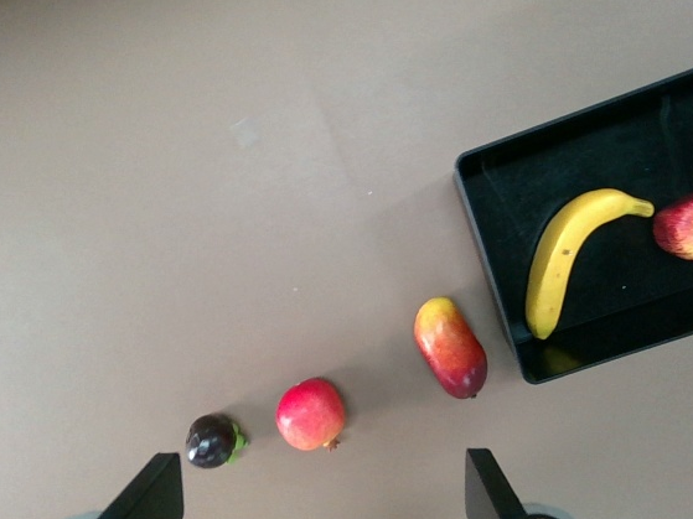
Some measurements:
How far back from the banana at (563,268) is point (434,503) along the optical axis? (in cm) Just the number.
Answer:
8.4
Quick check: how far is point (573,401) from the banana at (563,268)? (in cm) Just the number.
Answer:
17.9
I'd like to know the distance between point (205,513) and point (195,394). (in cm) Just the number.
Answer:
16.9
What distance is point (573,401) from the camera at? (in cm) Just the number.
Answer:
57.0
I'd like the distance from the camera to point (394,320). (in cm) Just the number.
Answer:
57.4
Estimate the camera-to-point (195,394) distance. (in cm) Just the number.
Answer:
60.5
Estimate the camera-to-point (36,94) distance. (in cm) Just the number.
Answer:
57.6
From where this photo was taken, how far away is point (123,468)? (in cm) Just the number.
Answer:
62.7
